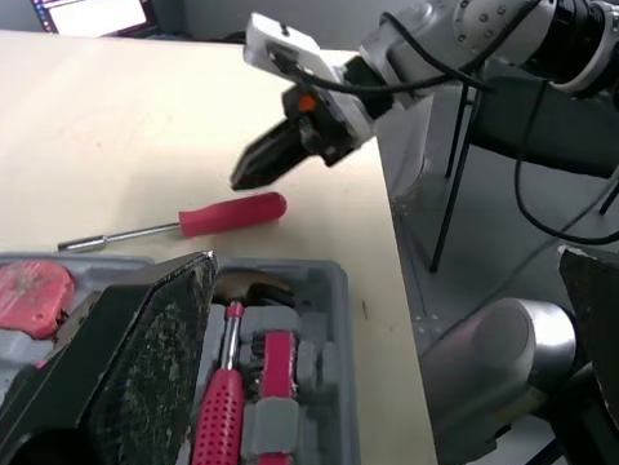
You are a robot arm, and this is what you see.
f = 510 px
Input: Work out how far the spot at (303, 336) is from the camera's viewpoint.
Output: 31.0 centimetres
Input: Farther one, the spot at (56, 140) or the spot at (366, 61)?
Output: The spot at (56, 140)
Input: Is the gap between the camera and the spot at (228, 463) smaller than 14 centimetres?
Output: No
Input: Say the depth of the spot at (177, 244).
Output: 39.2 centimetres
Input: distance from the spot at (56, 140) to the spot at (228, 463)?
Output: 39.8 centimetres
Input: Is the camera more than 20 centimetres away from the spot at (299, 105)?
Output: Yes
Input: how far apart the spot at (267, 66) and the spot at (303, 336)
Output: 16.9 centimetres
